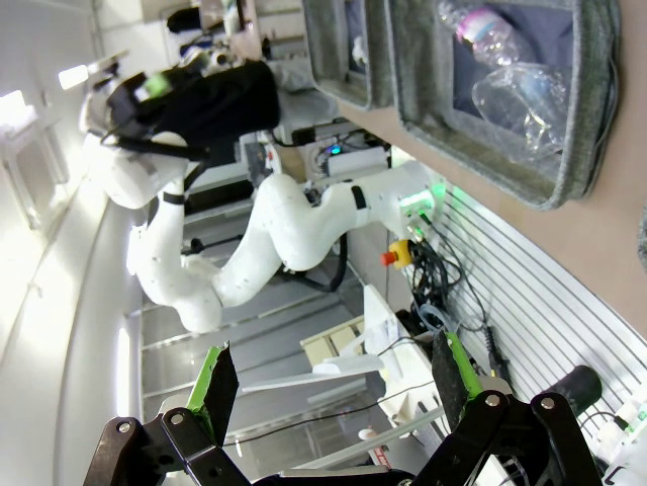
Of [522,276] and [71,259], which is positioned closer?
[522,276]

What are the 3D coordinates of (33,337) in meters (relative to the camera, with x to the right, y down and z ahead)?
(-1.657, 0.496, 1.645)

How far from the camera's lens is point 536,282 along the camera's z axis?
1.960 feet

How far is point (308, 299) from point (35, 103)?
3.291 m

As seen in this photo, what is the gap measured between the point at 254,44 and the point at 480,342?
1958 mm

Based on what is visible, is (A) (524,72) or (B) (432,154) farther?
(B) (432,154)

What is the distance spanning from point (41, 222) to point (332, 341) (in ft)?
8.015

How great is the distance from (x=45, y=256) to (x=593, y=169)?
2.788 metres

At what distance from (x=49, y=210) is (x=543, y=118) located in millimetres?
2995

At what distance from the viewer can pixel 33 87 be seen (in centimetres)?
224.1

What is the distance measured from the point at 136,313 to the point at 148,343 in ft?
1.202

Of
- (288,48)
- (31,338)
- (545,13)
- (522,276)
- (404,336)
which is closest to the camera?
(545,13)

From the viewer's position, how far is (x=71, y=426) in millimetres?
1654

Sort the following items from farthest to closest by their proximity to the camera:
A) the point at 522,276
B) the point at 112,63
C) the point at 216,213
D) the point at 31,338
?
the point at 216,213 > the point at 31,338 > the point at 522,276 > the point at 112,63

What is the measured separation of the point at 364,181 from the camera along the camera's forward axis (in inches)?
33.26

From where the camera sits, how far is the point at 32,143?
2.149m

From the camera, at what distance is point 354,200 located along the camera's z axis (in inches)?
32.20

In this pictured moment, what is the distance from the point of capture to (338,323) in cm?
368.1

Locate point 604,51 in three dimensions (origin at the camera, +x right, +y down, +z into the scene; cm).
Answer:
(23.4, -16.5, 20.6)

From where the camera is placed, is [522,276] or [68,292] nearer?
[522,276]

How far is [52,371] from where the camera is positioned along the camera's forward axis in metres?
1.707

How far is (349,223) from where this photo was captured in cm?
82.0

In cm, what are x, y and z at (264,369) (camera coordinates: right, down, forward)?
(-51.9, 108.6, 330.0)
